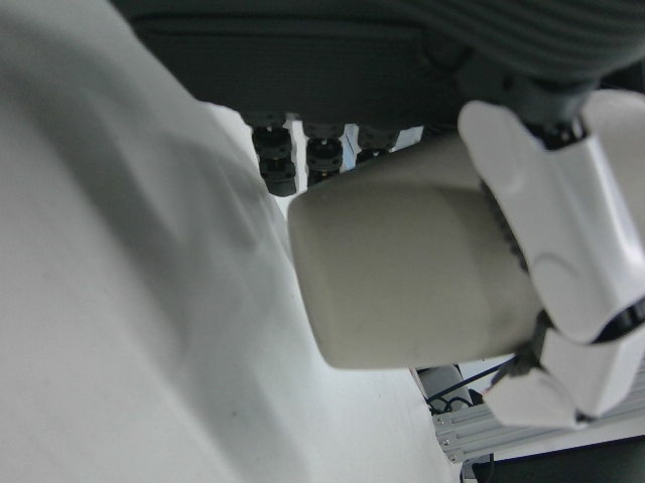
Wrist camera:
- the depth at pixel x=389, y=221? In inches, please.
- 4.1 in.
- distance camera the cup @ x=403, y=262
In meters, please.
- 0.104 m.
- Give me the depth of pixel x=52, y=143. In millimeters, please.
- 104 mm.
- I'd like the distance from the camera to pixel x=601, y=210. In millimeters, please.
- 71 mm.
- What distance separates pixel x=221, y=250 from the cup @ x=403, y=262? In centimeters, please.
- 8.8 cm.
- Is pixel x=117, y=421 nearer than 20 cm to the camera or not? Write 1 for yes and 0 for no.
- 1
